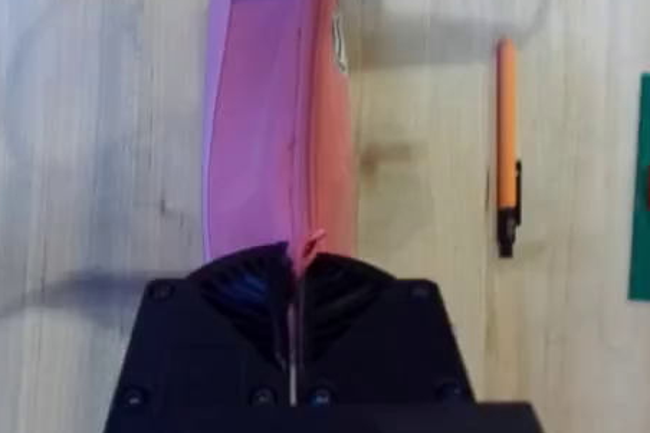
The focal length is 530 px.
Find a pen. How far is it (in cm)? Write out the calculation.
Position in the image: (506, 114)
Edge pixels: (509, 39), (509, 256)
Size in the image = 256 − 39 = 217 px
Physical size ≈ 14.5 cm
Depth = focal length × physical size ÷ size in the image = 530 × 14.5 ÷ 217 = 35.4 cm
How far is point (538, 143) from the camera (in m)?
0.361
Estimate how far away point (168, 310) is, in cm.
15.2
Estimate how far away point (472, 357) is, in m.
0.347
